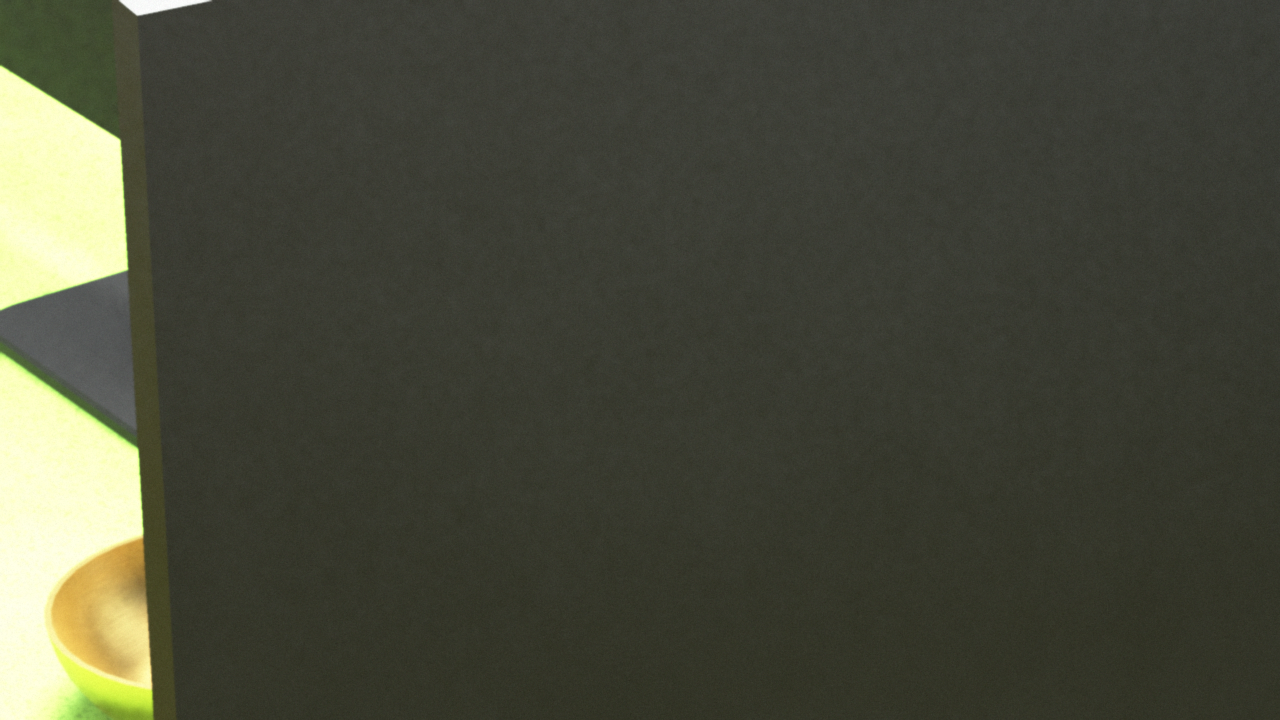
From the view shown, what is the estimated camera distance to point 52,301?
2457 mm

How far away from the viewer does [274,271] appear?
1516 mm

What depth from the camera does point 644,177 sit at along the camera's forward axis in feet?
5.161

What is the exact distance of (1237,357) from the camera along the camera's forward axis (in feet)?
5.695

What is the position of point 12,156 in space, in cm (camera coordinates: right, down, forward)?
(-34.8, -11.3, 264.5)

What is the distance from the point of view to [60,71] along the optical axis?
246.2 centimetres

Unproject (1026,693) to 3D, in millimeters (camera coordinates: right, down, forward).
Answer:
(142, 122, 1750)

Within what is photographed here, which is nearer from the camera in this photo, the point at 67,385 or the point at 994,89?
the point at 994,89

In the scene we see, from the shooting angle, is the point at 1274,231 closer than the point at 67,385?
Yes

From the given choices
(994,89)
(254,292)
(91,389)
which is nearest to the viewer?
(254,292)

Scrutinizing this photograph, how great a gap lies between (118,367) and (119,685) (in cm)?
38.7

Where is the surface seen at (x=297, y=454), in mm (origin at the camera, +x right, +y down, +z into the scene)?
(-111, 31, 1548)

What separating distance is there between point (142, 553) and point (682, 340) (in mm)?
592

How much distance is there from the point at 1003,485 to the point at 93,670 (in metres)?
0.499

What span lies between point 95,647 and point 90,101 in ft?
1.387

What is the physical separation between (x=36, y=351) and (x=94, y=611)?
1.024ft

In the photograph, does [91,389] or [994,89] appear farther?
[91,389]

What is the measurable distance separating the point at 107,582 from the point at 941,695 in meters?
0.531

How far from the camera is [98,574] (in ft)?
6.977

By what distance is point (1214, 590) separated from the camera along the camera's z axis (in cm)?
177.7

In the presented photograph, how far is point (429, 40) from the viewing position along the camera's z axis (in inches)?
59.47

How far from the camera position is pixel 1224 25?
167.0cm

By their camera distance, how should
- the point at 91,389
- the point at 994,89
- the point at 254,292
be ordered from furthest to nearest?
the point at 91,389 > the point at 994,89 > the point at 254,292
